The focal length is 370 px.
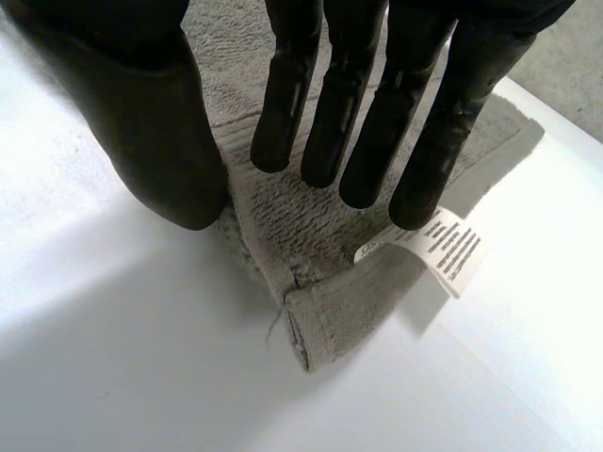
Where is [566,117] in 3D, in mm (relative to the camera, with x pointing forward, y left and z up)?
(531, -388, 153)

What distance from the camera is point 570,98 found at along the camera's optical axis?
1.713 ft

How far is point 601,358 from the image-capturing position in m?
0.18

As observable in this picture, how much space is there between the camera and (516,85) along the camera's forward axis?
1.753ft

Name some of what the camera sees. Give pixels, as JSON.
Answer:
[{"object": "white label", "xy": [450, 247]}]

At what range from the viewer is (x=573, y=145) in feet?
1.46

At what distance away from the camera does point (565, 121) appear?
512 mm

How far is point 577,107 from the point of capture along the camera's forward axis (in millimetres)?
521

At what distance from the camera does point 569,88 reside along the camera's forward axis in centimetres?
51.8

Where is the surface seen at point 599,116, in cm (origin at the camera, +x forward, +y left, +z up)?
(51.0, -41.8, 14.8)

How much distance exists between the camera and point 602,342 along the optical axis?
18.5 cm
